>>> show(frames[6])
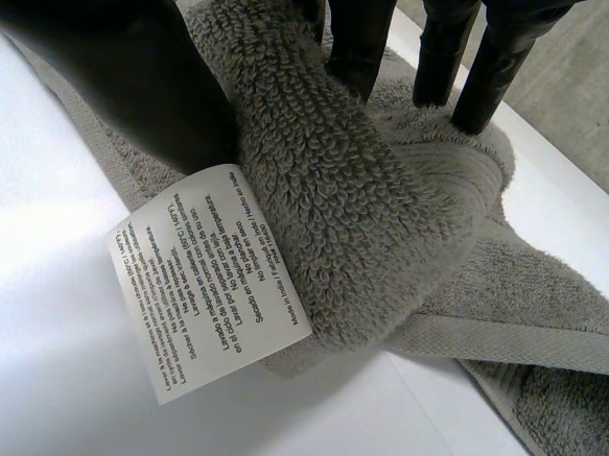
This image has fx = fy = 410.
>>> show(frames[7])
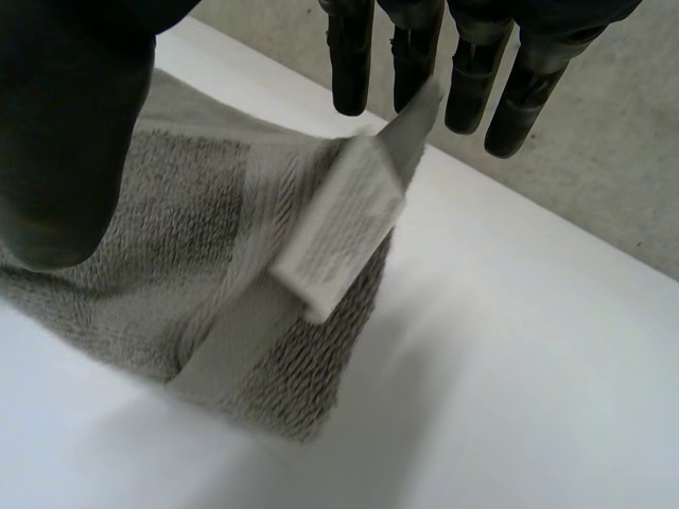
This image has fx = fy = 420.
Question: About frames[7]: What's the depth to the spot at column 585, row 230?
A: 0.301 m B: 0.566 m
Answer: B

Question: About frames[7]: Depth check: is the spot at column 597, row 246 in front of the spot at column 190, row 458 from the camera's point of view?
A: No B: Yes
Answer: A

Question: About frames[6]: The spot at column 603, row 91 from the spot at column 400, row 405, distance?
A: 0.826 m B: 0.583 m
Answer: B

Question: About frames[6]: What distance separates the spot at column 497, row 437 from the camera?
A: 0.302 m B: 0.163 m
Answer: B

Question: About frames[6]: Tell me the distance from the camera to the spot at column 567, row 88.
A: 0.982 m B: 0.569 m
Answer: B

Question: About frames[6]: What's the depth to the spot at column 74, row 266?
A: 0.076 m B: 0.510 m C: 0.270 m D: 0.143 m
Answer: D

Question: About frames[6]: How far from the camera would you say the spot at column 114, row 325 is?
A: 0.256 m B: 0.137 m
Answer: B

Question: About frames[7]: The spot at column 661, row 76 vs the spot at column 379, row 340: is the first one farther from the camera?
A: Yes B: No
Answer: A

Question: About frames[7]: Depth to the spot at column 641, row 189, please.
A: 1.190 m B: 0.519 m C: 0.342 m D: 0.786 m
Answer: B

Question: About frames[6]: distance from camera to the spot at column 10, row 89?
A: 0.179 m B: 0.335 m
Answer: A

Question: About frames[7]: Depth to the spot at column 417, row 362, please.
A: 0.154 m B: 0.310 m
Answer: B

